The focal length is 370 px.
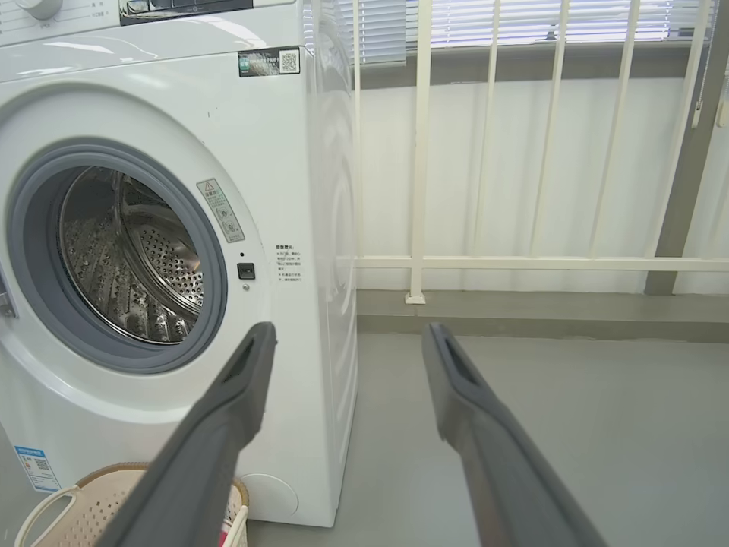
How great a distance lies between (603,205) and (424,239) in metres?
0.591

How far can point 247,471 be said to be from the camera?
0.566 meters

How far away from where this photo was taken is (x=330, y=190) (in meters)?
0.535

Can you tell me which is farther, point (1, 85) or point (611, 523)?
point (611, 523)

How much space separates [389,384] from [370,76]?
1.017 meters

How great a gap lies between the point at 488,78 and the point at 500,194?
382 millimetres

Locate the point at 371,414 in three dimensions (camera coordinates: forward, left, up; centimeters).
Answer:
(91.4, -1.5, -35.4)

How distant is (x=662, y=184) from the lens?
1.418m

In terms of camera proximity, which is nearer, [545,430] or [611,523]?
[611,523]

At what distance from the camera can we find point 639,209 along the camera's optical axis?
1443 mm

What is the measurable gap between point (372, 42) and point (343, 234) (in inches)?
36.82

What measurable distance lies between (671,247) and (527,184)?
610 millimetres

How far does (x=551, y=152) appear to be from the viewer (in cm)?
129.4

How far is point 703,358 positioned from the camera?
116.3 centimetres

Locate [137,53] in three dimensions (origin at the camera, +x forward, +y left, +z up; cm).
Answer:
(40.8, 25.3, 24.5)

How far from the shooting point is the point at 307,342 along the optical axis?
1.608 feet

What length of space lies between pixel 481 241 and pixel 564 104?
51.3 cm

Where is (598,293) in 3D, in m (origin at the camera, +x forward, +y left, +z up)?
(1.527, -0.915, -0.082)

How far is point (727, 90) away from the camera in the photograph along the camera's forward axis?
4.261 feet

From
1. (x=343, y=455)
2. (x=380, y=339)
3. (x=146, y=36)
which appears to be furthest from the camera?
(x=380, y=339)

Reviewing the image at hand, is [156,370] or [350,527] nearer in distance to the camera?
[156,370]

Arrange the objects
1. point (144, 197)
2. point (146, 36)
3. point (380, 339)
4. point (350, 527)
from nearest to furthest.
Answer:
point (146, 36)
point (350, 527)
point (144, 197)
point (380, 339)

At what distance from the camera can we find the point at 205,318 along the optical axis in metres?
0.510
